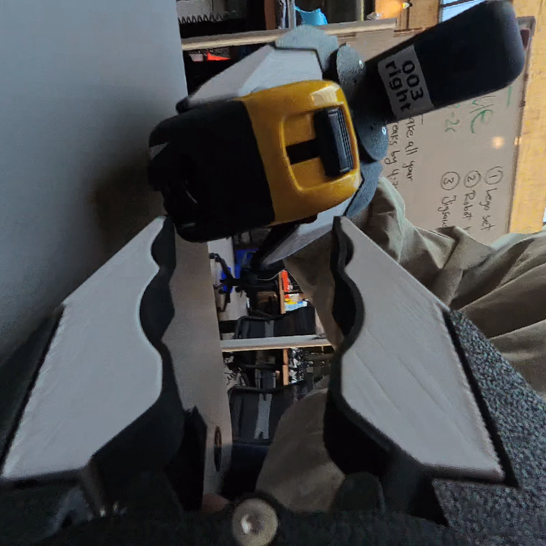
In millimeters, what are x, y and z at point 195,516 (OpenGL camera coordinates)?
(-10, -31, -53)

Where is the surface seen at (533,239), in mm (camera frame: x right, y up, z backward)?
(243, 33, -395)

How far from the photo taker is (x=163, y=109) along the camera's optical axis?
0.812 ft

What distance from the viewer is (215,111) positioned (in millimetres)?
134

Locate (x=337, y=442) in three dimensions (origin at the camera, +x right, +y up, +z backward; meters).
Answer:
(0.012, -0.031, -0.079)

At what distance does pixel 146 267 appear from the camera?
10.4cm

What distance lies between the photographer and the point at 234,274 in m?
4.821

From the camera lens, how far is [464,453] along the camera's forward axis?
0.066 metres

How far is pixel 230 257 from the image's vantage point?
490.7cm

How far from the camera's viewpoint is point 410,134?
1171mm

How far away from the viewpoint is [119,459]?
0.213 feet

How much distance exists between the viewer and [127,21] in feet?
0.628
